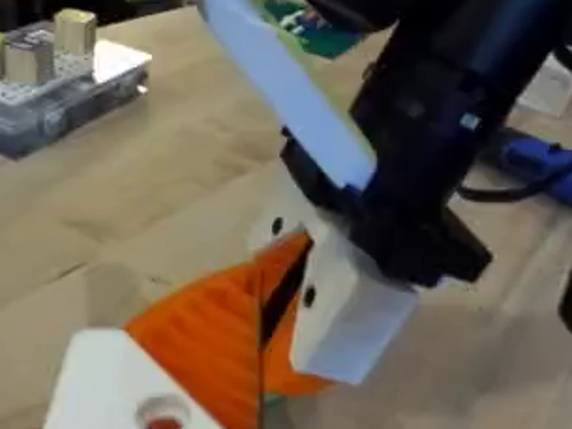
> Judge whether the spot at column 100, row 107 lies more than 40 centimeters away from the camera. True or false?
True
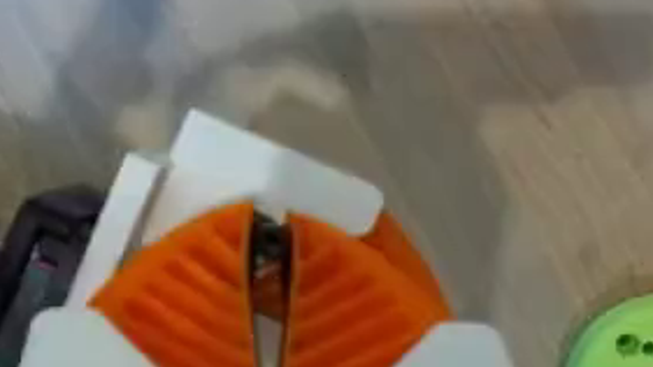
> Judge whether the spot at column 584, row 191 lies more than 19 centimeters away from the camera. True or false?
True
